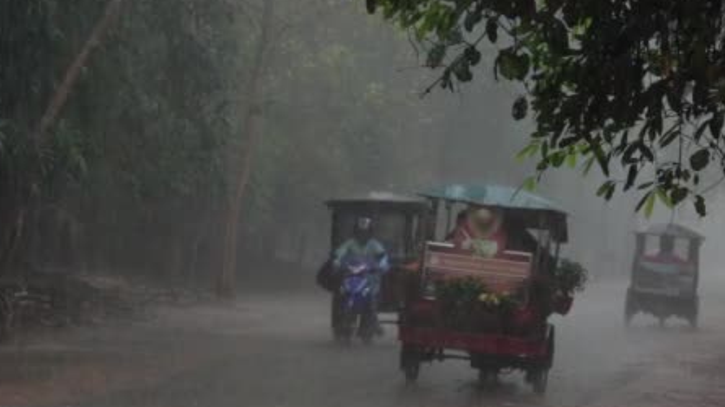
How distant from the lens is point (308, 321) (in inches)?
1057

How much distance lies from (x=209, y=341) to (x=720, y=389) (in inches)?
334

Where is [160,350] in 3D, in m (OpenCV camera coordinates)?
(-3.16, 2.31, 18.82)

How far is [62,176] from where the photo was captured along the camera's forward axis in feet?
67.6

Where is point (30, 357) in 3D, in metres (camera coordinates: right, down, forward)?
(-4.62, 2.14, 16.70)

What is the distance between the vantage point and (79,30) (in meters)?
19.4

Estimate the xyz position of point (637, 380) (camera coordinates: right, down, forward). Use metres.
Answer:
(4.13, 2.65, 18.19)

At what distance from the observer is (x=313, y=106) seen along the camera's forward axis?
37.7 metres

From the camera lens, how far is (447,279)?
49.5 feet

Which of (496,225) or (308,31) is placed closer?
(496,225)

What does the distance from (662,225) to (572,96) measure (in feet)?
92.7

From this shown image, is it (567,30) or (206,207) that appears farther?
(206,207)

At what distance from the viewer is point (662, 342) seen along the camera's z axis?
85.2 feet

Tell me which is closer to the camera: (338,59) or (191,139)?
(191,139)

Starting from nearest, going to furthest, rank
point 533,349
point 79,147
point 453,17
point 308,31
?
point 453,17 < point 533,349 < point 79,147 < point 308,31

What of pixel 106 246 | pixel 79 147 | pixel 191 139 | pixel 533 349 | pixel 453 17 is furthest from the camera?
pixel 106 246

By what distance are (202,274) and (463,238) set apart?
22317mm

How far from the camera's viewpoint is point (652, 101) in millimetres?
6171

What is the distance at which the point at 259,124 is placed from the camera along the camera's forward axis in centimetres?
3555

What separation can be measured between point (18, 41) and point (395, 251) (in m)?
9.16

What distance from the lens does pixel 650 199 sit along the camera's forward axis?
653cm

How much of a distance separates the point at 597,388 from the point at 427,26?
1123 cm

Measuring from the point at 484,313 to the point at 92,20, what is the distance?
29.2 ft
